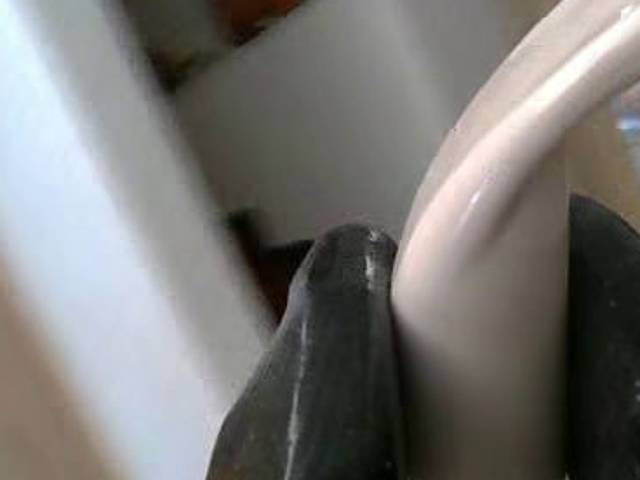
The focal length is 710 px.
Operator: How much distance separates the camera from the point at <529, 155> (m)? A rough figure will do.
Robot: About 0.06 metres from the camera.
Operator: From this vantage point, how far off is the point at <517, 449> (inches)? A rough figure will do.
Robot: It's roughly 3 inches from the lens.
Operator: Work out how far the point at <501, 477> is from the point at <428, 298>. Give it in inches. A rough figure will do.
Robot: It comes to 1 inch.
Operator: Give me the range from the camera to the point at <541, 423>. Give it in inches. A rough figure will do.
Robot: Roughly 3 inches from the viewpoint.
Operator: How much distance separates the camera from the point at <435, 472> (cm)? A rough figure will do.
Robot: Depth: 8 centimetres.
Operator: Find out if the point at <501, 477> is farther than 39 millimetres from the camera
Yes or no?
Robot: yes
